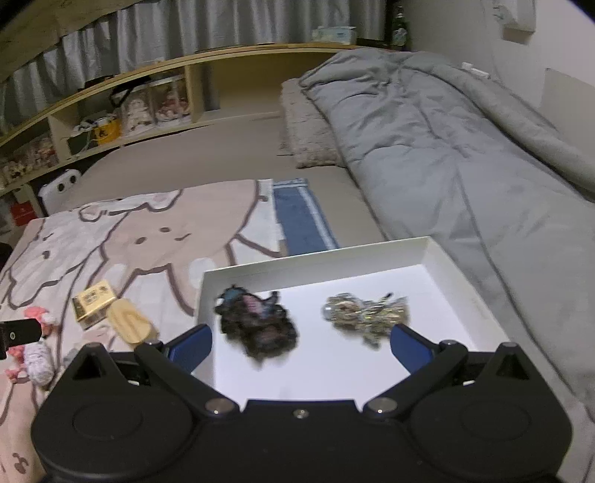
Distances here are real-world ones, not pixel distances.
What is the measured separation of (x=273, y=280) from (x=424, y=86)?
626mm

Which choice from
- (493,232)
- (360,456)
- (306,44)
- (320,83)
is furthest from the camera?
(306,44)

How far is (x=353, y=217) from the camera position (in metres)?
0.523

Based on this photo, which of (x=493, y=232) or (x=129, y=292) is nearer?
(x=493, y=232)

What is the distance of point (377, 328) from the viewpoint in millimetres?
288

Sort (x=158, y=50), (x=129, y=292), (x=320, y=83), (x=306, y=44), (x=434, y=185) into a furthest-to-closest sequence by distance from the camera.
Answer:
(x=158, y=50)
(x=306, y=44)
(x=320, y=83)
(x=434, y=185)
(x=129, y=292)

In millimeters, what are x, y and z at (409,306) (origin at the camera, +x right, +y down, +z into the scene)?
(135, 63, 334)

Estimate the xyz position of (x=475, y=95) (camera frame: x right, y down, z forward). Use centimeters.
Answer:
(41.9, -39.7, 49.5)

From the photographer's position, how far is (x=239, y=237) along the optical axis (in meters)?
0.439

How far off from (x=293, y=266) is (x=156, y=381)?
283 mm

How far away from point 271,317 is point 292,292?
0.098 metres

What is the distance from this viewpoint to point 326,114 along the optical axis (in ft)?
2.090

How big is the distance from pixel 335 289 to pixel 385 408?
12.14 inches

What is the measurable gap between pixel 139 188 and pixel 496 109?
905 mm

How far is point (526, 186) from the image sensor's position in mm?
297

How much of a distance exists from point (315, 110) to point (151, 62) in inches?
29.18

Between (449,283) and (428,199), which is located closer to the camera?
(449,283)

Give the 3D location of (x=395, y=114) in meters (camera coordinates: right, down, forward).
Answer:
(0.210, -0.326, 0.548)

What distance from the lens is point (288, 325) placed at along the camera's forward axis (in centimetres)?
29.9

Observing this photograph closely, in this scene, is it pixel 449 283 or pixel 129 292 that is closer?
pixel 449 283

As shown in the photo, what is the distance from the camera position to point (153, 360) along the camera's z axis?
71mm

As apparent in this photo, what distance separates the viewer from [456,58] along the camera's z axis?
76.6 centimetres

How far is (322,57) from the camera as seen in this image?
1.040 metres
